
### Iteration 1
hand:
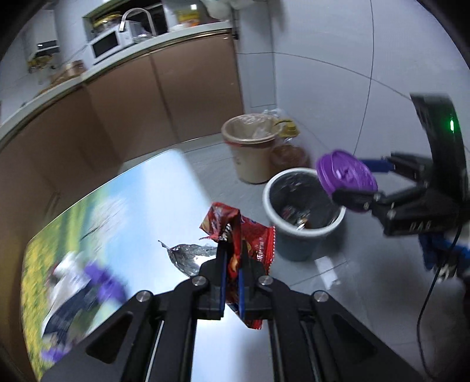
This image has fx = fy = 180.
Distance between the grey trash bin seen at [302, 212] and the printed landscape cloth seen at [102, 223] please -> 64.5 cm

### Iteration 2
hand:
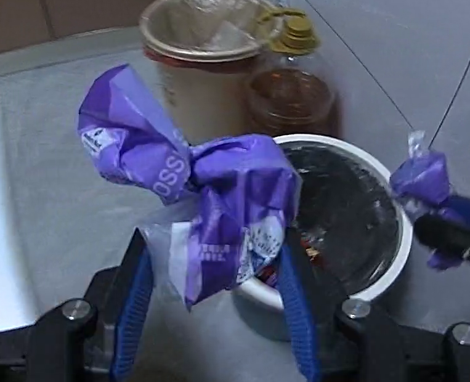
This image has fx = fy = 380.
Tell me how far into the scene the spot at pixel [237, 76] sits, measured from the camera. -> 64.6 cm
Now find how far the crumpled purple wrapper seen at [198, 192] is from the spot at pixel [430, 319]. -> 55.8 cm
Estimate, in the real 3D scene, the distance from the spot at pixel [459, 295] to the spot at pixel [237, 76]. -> 51.0 cm

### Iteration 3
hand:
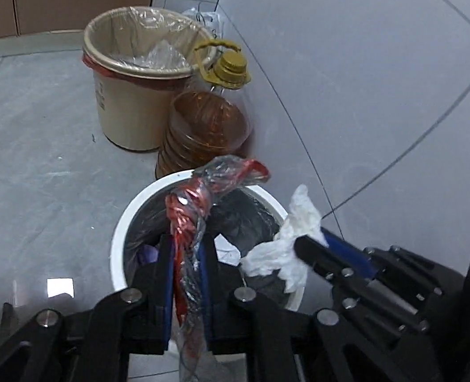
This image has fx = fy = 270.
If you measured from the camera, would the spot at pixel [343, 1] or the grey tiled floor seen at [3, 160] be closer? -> The spot at pixel [343, 1]
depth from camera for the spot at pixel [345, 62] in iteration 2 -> 61.4 cm
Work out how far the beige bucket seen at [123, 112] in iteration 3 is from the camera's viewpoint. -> 50.8 cm
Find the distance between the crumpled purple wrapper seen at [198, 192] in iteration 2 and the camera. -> 12.0 cm
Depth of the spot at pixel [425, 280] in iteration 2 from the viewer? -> 52.7 cm
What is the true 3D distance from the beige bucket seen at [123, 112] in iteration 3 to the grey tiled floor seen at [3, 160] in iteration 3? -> 35.1 cm
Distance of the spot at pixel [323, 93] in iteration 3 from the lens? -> 36.3 cm
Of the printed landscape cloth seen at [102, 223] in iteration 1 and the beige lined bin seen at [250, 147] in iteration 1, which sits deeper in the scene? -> The beige lined bin
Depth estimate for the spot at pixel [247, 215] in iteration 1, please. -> 80.2 cm
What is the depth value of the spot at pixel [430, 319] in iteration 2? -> 52.4 cm
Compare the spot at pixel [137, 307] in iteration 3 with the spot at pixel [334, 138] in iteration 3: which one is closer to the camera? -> The spot at pixel [137, 307] in iteration 3
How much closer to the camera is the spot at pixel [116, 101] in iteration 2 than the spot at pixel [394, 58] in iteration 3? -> 13.7 cm
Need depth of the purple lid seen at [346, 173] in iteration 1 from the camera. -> 16.7 cm
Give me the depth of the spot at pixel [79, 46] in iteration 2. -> 100.1 cm
